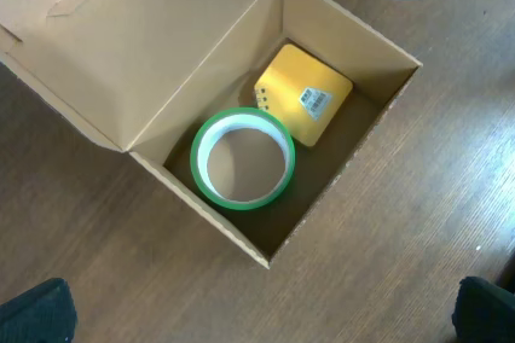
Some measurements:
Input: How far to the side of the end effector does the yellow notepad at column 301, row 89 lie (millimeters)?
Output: Roughly 31 mm right for the yellow notepad at column 301, row 89.
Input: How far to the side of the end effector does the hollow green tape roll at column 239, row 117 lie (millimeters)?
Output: Roughly 25 mm left for the hollow green tape roll at column 239, row 117.
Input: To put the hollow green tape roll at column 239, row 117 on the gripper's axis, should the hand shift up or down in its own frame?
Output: To aim directly at the hollow green tape roll at column 239, row 117, the end effector must shift, in its own frame, down.
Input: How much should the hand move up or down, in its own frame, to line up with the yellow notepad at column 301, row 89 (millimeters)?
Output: For the arm to point straight at the yellow notepad at column 301, row 89, its up/down shift in the gripper frame is 35 mm down.
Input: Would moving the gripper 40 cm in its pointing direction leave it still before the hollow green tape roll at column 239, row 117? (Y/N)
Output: N
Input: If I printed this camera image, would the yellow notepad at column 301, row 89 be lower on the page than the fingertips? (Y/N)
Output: N.
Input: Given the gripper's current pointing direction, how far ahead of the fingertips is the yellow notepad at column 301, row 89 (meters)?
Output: The yellow notepad at column 301, row 89: 0.301 m.
